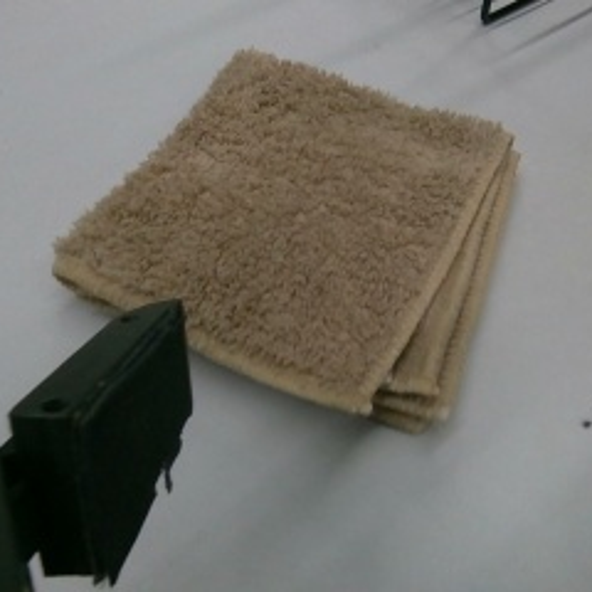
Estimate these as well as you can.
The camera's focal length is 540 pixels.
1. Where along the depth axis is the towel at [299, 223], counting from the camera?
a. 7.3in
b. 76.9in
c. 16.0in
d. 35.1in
a.
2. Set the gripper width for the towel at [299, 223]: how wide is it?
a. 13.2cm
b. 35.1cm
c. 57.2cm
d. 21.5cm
a.
